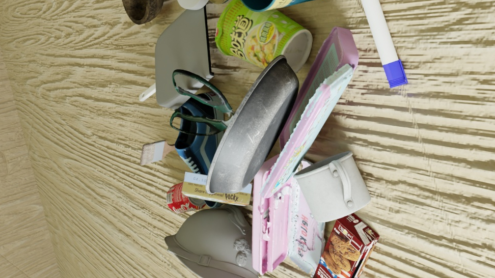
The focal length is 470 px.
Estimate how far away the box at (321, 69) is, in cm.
59.9
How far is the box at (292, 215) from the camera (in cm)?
71.9
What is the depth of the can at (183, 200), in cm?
99.9
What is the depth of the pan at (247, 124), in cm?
64.4
